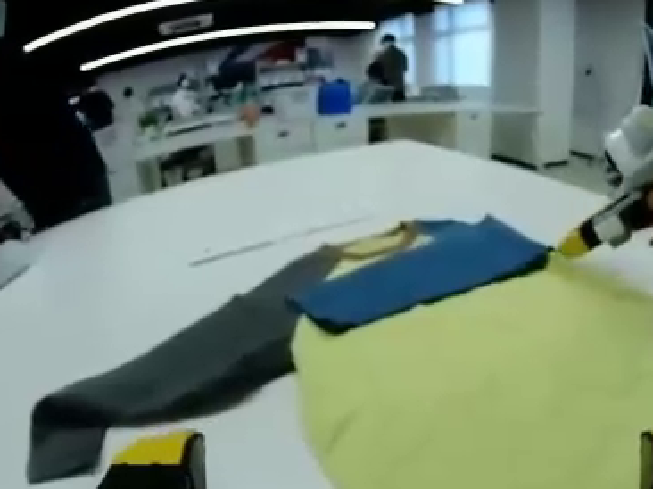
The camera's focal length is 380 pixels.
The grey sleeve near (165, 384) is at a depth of 29.7 cm.
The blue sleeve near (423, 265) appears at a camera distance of 41.3 cm.
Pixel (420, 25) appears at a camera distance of 507.4 cm.
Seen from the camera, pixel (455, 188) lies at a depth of 70.2 cm.
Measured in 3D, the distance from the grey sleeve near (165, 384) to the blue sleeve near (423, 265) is 29.7 cm.
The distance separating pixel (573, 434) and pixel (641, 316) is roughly 18.4 cm.
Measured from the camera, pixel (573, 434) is 18.9 cm away.
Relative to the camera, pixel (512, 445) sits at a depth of 19.8 cm.
